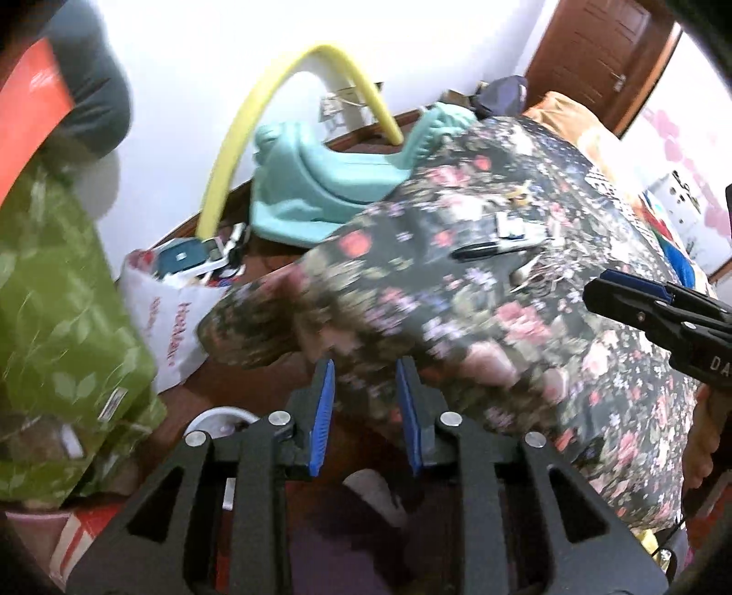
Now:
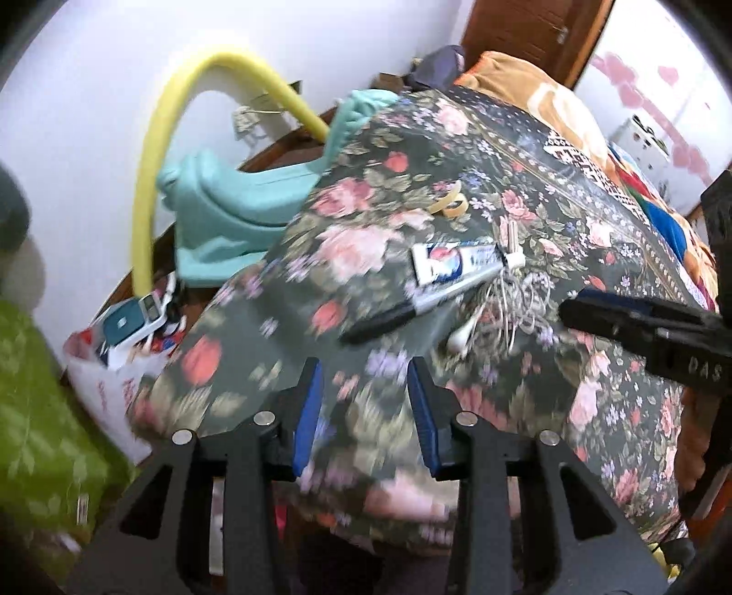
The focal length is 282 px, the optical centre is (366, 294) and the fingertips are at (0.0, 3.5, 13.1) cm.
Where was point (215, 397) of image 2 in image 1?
[367, 267]
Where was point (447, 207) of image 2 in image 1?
[516, 198]
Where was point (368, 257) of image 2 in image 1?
[471, 211]
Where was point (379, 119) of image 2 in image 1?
[472, 130]
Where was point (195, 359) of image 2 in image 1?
[350, 242]
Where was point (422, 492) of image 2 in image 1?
[502, 356]
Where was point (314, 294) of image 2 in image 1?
[438, 223]
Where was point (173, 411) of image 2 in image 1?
[327, 271]
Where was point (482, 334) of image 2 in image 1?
[535, 278]
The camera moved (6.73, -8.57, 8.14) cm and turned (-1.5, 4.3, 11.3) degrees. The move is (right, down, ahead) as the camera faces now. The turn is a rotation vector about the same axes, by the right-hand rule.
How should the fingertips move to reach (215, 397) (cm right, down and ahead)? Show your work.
Match in image 1: (367, 267)
Lens distortion: too large to triangulate
Estimated depth ≈ 14.0 cm
Right of the camera ≈ -8.9 cm
Down from the camera ≈ 6.0 cm
From the fingertips = (right, down, depth) − fingertips = (-8.9, 6.0, 14.0) − (0.0, 3.5, 13.1) = (-8.9, 2.5, 0.9) cm
Between the fingers? no
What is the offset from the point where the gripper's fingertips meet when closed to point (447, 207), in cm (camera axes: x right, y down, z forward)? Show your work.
Match in image 1: (516, 198)
Lens distortion: too large to triangulate
Estimated depth ≈ 21.6 cm
Right of the camera ≈ 6.6 cm
Down from the camera ≈ -7.1 cm
From the fingertips = (right, down, depth) − fingertips = (6.6, -7.1, 21.6) − (0.0, 3.5, 13.1) = (6.6, -10.6, 8.5) cm
Between the fingers? no
